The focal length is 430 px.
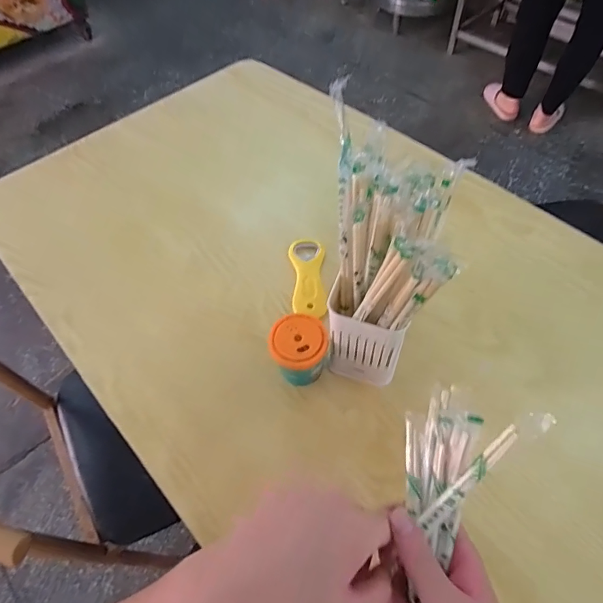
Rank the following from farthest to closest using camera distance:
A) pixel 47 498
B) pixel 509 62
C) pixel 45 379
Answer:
pixel 509 62, pixel 45 379, pixel 47 498

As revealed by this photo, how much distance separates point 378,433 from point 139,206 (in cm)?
44.8

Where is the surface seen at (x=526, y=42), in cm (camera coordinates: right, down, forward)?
(85.1, -97.9, 159.3)

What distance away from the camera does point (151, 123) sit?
28.67 inches

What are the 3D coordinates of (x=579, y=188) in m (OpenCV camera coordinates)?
(1.035, -0.418, 1.559)

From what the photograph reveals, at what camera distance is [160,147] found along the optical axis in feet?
2.202

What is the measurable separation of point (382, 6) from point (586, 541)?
250.0 cm

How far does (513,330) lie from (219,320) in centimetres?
35.0

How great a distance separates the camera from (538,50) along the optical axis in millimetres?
1594

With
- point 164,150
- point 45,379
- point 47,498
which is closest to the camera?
point 164,150

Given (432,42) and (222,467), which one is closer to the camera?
(222,467)

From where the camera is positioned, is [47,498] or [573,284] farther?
[47,498]

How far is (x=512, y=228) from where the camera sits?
57.5 cm

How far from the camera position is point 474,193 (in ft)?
2.003

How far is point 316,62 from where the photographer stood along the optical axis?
6.819ft

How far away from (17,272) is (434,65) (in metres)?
2.017

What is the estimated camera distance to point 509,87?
172.9 cm

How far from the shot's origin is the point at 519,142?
172.3 cm

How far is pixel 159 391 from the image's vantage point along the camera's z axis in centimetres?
47.6

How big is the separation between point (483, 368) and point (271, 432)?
0.243 metres

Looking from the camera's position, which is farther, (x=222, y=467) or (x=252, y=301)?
(x=252, y=301)

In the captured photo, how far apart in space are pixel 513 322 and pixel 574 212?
0.708m

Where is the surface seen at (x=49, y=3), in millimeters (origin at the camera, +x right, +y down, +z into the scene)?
(-1160, -1374, 1993)
